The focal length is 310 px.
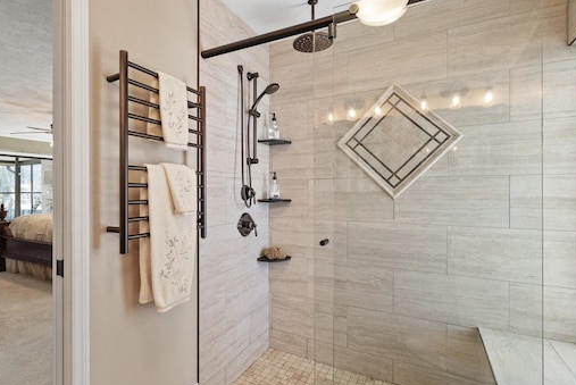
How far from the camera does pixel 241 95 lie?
90.0 inches

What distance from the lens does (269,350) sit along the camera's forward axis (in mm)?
2624

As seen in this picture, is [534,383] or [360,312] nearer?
[534,383]

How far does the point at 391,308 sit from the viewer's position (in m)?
1.96

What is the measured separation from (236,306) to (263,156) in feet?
3.82

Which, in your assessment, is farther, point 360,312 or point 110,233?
point 360,312

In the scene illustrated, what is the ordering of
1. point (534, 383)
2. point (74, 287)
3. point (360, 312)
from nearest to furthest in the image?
point (74, 287) < point (534, 383) < point (360, 312)

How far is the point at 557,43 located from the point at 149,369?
2730 millimetres

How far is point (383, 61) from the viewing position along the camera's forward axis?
1.86 metres

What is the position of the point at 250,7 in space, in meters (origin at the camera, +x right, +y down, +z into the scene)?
(-0.26, -1.27, 2.12)

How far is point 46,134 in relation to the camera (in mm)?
6105

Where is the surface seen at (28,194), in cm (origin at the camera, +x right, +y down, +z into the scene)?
(-598, 5, 680)

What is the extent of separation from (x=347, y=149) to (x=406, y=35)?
0.72m

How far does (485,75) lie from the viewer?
1.73 meters

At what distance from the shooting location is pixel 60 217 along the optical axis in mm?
1178

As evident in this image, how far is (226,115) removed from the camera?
2126 mm

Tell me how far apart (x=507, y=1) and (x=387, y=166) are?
3.23 ft

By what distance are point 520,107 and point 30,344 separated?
3.86 m

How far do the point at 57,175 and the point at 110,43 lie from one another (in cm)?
61

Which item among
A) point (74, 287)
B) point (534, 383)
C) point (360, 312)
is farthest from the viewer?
point (360, 312)

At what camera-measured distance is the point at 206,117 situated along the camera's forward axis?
1874mm

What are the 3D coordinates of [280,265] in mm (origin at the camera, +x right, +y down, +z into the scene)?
(-75, 603, 2627)

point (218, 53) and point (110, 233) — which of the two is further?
point (218, 53)
